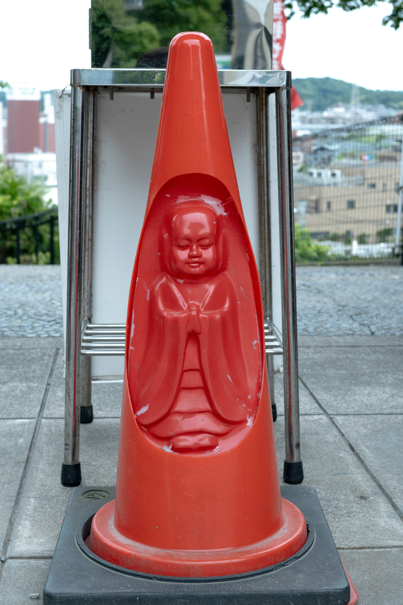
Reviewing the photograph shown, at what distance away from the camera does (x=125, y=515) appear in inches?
75.4

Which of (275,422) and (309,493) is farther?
(275,422)

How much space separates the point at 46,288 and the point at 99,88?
15.8 feet

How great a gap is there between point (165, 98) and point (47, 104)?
38263 millimetres

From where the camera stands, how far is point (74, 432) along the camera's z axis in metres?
2.52

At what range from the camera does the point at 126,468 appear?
1.92m

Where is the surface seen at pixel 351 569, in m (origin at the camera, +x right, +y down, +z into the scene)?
(0.51, 0.91, 2.00)

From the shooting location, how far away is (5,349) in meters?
4.77

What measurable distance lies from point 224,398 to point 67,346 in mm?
868

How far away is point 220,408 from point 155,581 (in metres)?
0.54

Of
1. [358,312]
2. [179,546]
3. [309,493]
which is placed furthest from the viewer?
[358,312]

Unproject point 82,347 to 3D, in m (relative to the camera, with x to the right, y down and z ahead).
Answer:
(-0.53, 0.20, 2.58)

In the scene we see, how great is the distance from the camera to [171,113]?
6.17 ft

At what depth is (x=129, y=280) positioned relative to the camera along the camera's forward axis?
3275 millimetres

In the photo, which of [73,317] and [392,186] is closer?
[73,317]

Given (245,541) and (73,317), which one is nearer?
(245,541)

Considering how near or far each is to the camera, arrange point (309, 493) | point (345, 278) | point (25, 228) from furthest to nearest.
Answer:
point (25, 228) > point (345, 278) > point (309, 493)

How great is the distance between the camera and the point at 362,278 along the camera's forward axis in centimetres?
824

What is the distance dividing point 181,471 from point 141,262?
692 millimetres

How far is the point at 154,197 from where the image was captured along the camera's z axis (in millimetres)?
1925

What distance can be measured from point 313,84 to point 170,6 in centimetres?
5312

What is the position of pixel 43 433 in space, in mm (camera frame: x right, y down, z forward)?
(-846, 699, 3139)

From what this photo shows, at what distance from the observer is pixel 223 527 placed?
1806 mm
